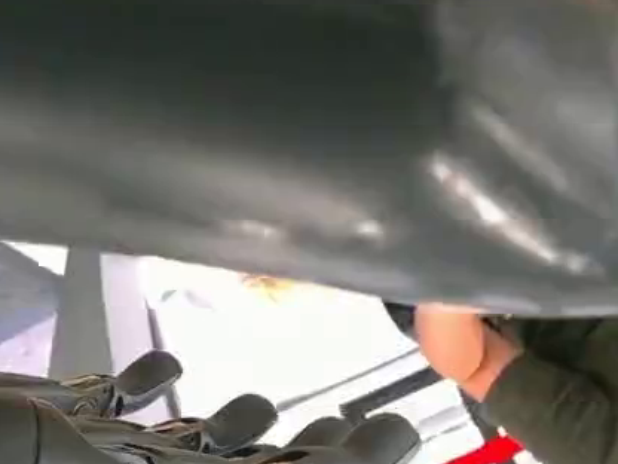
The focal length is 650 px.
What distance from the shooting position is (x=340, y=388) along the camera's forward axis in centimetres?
333.3

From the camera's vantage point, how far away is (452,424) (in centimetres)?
338.1

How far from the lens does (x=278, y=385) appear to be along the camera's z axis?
2979 millimetres

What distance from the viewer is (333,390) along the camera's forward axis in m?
3.332

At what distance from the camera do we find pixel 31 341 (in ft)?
6.632

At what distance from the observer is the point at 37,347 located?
204.3 cm

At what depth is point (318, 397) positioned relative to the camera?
3330mm
